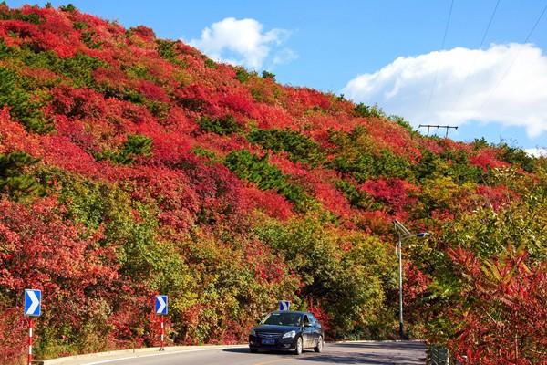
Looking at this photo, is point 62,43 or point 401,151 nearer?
point 62,43

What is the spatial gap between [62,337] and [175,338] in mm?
6994

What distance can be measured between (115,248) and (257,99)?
44.5 meters

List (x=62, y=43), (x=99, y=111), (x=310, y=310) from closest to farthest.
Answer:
(x=310, y=310)
(x=99, y=111)
(x=62, y=43)

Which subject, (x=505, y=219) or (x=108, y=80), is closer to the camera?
(x=505, y=219)

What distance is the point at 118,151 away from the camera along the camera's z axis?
3847 centimetres

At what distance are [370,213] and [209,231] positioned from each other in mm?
19516

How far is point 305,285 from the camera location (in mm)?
37844

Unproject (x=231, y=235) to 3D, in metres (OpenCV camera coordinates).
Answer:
(-2.06, 2.59, 34.34)

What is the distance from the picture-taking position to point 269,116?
6309cm

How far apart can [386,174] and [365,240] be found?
19593mm

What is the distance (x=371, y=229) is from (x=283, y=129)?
15383mm

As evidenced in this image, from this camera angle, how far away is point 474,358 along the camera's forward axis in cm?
859

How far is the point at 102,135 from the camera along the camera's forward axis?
41031mm

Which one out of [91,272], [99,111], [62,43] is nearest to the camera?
[91,272]

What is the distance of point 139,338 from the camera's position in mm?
24016

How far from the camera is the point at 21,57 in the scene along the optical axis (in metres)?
48.6

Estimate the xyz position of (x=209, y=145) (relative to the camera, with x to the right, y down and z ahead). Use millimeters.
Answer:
(-4442, -2552, 48781)

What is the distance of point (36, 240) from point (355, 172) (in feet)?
140

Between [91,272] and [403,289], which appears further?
[403,289]

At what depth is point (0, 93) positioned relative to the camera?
3562 cm

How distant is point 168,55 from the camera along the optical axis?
68.1 metres

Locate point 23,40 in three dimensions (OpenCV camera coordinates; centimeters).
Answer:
(-1880, -1065, 5303)
